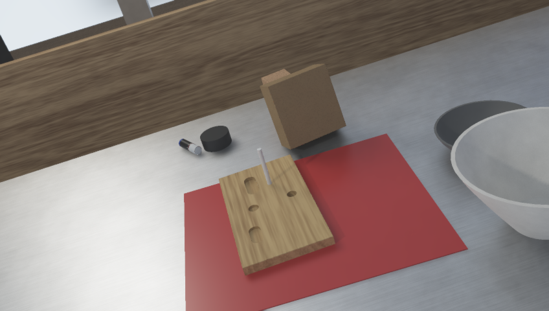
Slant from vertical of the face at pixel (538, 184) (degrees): 34
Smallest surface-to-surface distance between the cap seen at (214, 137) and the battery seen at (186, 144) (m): 0.005
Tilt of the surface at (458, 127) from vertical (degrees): 50
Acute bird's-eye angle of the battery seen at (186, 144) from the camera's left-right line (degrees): 50
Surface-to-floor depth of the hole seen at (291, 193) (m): 0.007
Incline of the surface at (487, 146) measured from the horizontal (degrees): 59
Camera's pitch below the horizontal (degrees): 31
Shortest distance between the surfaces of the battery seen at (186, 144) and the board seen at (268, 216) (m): 0.113
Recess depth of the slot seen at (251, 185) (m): 0.006
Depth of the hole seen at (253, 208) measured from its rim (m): 0.004
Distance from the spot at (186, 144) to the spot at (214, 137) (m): 0.054
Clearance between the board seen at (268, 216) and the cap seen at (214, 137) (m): 0.102
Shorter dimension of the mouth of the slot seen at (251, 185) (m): 0.016
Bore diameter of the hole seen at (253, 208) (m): 0.014
